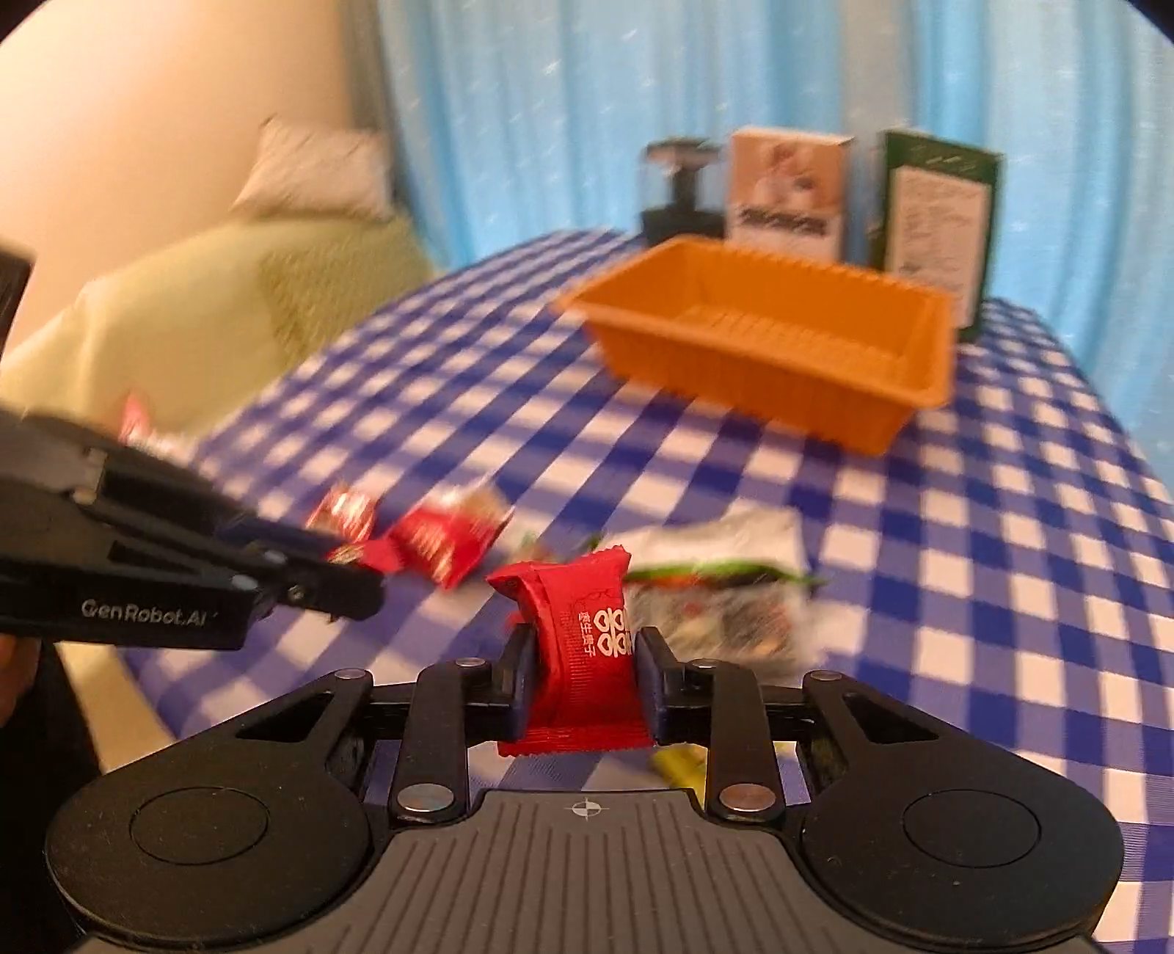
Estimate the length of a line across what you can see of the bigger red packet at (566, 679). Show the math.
True span ~ 4.7 cm
Endpoints: (553, 563), (575, 752)
Span in pixels = sqrt((575 - 553)**2 + (752 - 563)**2) = 190 px
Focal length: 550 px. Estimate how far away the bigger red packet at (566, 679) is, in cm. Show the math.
Depth = focal length * true span / span in pixels = 550 * 4.7 / 190 = 13.6 cm
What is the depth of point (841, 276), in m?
0.408
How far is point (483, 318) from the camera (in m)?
0.532
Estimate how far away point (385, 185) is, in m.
1.266
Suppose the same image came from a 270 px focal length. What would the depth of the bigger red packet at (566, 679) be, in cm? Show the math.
Depth = focal length * true span / span in pixels = 270 * 4.7 / 190 = 6.7 cm
